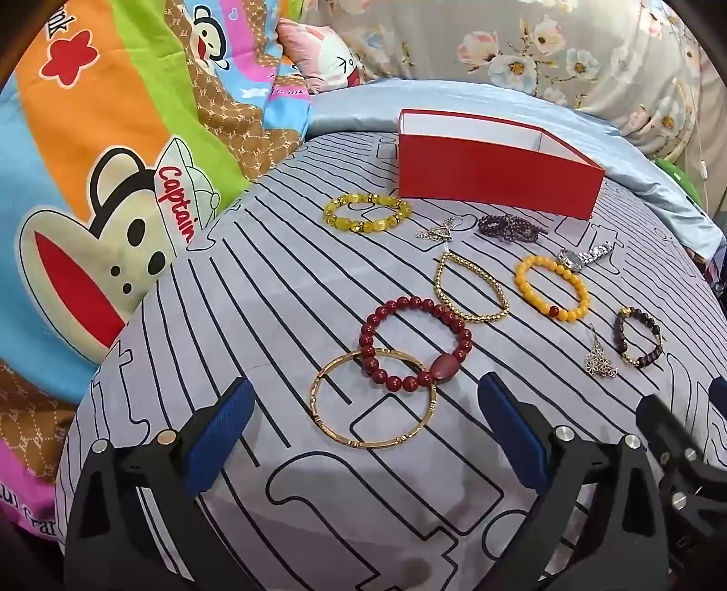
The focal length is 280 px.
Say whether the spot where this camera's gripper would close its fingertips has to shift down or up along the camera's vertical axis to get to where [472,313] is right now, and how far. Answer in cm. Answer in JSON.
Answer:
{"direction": "up", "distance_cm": 2.4}

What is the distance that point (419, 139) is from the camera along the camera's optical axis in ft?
0.71

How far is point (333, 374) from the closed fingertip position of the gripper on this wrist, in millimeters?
20

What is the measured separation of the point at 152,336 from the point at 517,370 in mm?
237

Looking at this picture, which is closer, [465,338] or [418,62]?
[465,338]

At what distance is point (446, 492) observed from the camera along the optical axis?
0.10 metres

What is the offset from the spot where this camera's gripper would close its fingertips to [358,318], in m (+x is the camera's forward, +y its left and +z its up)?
(0.035, 0.003, 0.021)

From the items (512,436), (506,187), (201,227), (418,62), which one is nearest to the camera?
(512,436)

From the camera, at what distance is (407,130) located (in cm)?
36.3

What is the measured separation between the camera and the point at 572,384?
121mm

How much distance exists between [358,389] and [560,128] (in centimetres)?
80.5

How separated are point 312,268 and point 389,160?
0.744 feet

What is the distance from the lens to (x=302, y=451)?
11.2cm

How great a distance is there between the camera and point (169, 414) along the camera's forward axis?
0.12 metres

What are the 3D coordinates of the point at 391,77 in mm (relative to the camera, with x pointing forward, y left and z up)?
(940, -120, 943)

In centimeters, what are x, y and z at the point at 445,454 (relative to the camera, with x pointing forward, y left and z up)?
(10.8, -3.7, -7.2)

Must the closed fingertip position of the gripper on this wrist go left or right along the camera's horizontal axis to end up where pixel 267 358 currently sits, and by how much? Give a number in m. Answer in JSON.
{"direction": "left", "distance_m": 0.054}

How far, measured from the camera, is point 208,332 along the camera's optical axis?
161 millimetres

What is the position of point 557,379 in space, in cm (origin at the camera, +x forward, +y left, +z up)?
(12.5, -10.9, -4.7)

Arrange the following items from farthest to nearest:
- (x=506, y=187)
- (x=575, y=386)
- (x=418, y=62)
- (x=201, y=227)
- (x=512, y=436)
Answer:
(x=418, y=62) > (x=201, y=227) > (x=506, y=187) > (x=575, y=386) > (x=512, y=436)

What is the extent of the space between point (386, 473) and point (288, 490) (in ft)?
0.15

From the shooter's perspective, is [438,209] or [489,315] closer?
[489,315]

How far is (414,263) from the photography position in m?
0.20

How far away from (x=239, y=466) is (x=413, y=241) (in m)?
0.19

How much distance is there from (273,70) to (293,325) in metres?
0.71

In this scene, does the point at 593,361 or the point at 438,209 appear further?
the point at 438,209

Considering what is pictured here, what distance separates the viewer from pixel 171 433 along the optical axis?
0.06m
